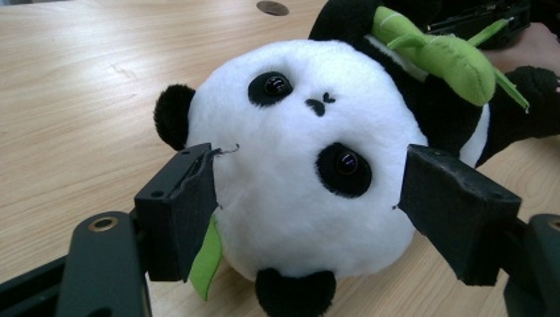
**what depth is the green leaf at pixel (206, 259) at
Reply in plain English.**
Somewhere near 142 mm.

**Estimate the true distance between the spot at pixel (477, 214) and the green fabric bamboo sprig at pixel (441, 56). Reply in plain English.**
Just about 101 mm.

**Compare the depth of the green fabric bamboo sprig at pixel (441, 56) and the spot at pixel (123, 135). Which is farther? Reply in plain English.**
That would be the spot at pixel (123, 135).

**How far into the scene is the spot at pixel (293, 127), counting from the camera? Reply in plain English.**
118 mm or so.

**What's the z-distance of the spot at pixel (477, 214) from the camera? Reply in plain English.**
Looks like 65 mm.

